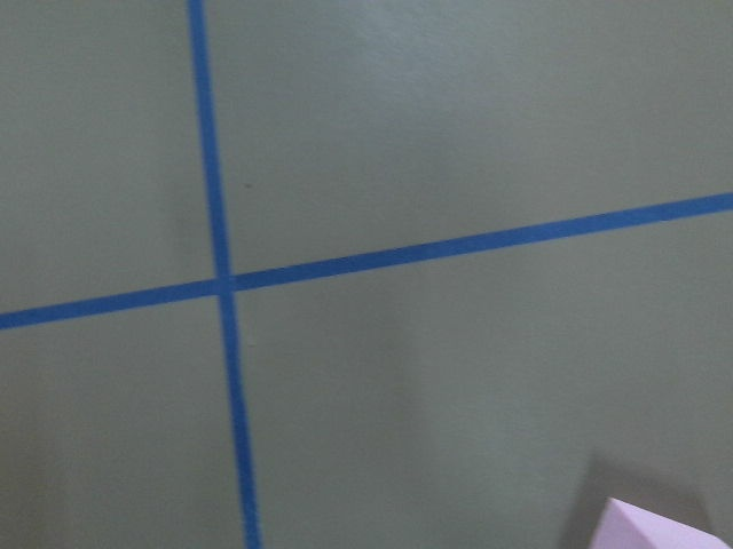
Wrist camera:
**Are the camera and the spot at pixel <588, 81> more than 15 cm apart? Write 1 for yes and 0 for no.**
1

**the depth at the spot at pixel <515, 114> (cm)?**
Its depth is about 31.5 cm.

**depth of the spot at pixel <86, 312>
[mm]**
I'd estimate 333 mm.

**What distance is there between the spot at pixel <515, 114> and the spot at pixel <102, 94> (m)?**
Straight line: 0.260 m.

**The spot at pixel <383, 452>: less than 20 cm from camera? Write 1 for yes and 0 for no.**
0

